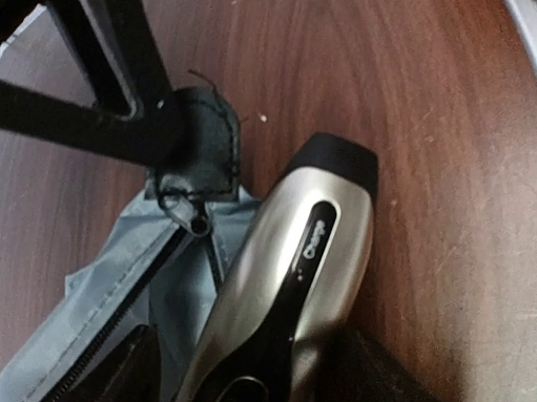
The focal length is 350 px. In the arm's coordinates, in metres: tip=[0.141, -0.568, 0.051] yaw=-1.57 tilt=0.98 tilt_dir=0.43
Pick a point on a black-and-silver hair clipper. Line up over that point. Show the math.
Black-and-silver hair clipper: at (287, 294)
Spot straight below the gripper: (250, 345)
Offset right in the image ≈ 0.017 m
Offset up in the image ≈ 0.014 m
Image right, in the arm's axes = (cos(yaw), sin(yaw)) = (cos(-1.57), sin(-1.57)) = (0.001, -1.000)
Image up, in the arm's axes = (-sin(yaw), cos(yaw)) = (1.000, 0.001)
Move = offset right × image right + offset up × image up = 0.017 × (0.001, -1.000) + 0.014 × (1.000, 0.001) = (0.014, -0.017) m
Goal = tip + move = (0.141, -0.568) + (0.014, -0.017) = (0.155, -0.585) m
Length of the move = √(0.014² + (-0.017)²) = 0.022 m
Already lined up (within 0.02 m)? 0.022 ≥ 0.02, so no
